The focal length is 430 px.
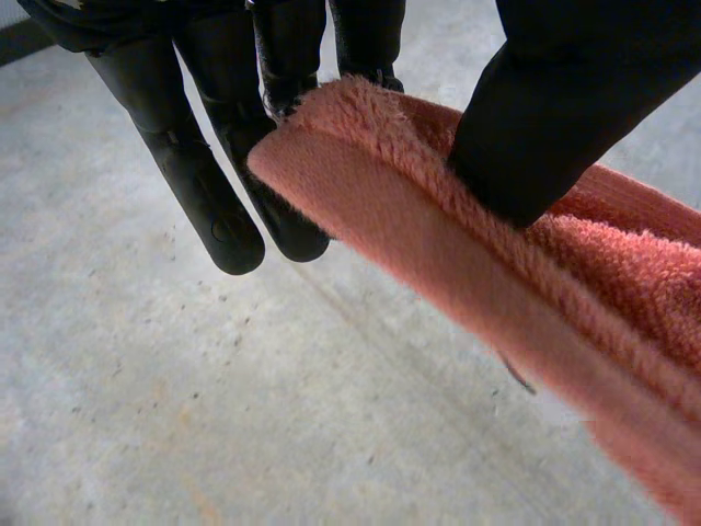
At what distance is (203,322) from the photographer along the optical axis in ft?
2.389

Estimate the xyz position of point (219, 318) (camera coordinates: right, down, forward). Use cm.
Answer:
(-22.5, 8.8, 73.2)

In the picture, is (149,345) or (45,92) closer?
(149,345)

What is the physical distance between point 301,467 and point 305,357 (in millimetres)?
163

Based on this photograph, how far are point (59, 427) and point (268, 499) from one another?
0.342 metres

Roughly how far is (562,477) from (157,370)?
2.085ft

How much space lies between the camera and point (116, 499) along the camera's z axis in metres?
0.601

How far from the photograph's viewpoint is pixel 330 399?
66.6 centimetres

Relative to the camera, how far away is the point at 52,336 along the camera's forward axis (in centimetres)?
71.8

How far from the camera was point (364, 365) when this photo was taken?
0.691 metres

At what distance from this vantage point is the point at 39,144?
930mm

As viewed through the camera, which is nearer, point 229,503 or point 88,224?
point 229,503

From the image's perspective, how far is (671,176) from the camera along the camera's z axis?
0.902 metres

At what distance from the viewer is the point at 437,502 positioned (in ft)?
1.963

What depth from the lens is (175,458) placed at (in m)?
0.626

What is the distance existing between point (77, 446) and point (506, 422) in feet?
2.117

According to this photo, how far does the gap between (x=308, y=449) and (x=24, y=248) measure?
65.5 cm

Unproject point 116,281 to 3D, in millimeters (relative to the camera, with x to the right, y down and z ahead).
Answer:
(-422, 26, 768)

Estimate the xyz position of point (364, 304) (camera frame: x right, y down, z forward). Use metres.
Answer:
(0.022, 0.064, 0.742)

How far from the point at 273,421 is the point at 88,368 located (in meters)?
0.319

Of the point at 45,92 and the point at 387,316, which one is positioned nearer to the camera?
the point at 387,316
